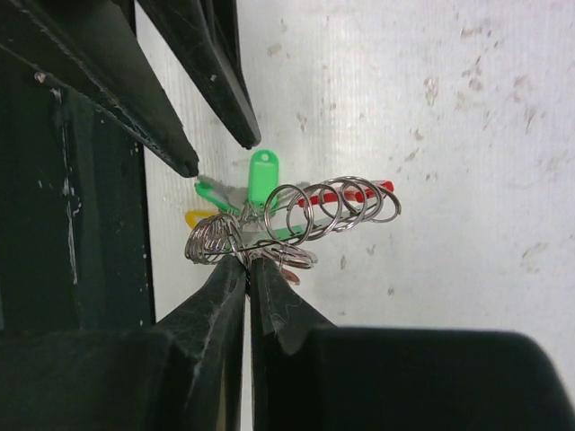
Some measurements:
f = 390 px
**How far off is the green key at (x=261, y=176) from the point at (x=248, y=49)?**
Measured point to point, the point at (x=248, y=49) and the green key at (x=261, y=176) are 3.9 inches apart.

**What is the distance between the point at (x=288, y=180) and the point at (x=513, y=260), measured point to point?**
A straight line from the point at (x=288, y=180) to the point at (x=513, y=260) would be 7.3 inches long.

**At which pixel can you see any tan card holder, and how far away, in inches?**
I can't spot any tan card holder.

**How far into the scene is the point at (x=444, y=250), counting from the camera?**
Relative to the camera, the point at (x=444, y=250) sits at a depth of 12.4 inches.

